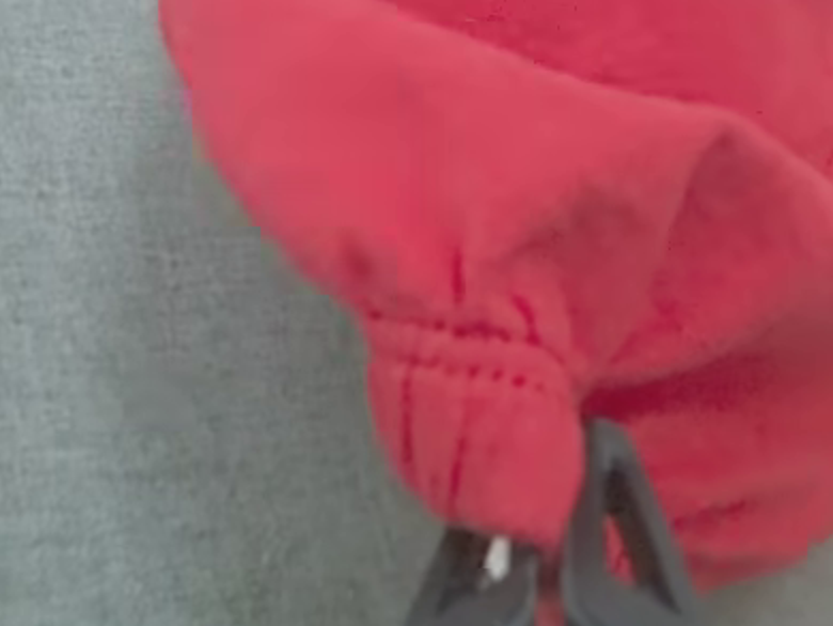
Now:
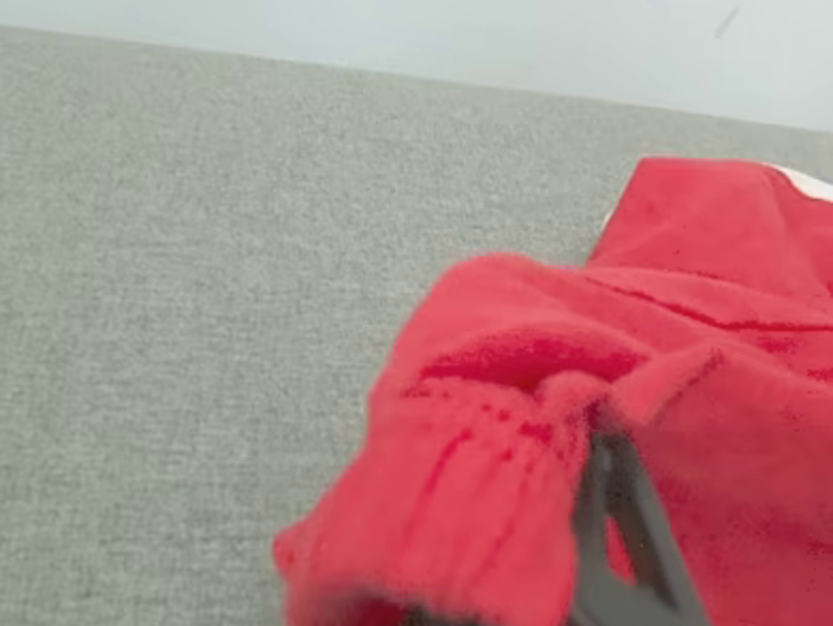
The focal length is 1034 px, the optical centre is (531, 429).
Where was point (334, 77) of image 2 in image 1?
out of view
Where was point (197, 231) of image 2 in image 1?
out of view
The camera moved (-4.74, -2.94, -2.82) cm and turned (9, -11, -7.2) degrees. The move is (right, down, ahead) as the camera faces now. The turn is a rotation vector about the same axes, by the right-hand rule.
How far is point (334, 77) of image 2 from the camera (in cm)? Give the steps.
Match in image 1: out of view, so can't triangulate
Estimated depth ≈ 39.5 cm
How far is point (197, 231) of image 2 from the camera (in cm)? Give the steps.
Match in image 1: out of view, so can't triangulate
Estimated depth ≈ 27.8 cm
